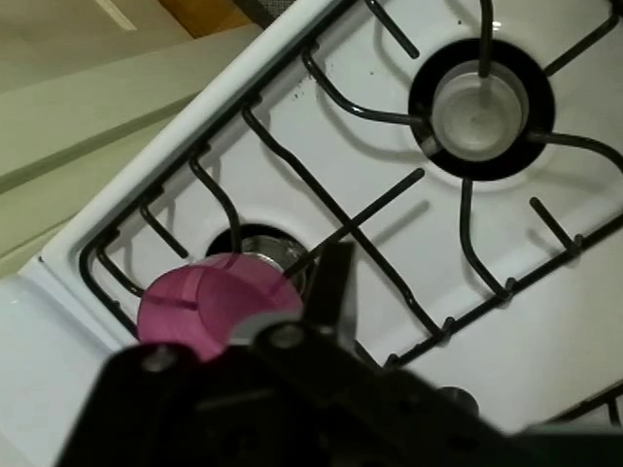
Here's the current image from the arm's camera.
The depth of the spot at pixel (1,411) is 56.1cm.
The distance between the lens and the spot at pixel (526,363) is 51.0cm.
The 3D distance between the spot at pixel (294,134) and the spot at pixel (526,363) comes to 23.5cm.
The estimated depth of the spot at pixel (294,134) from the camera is 50.5cm.
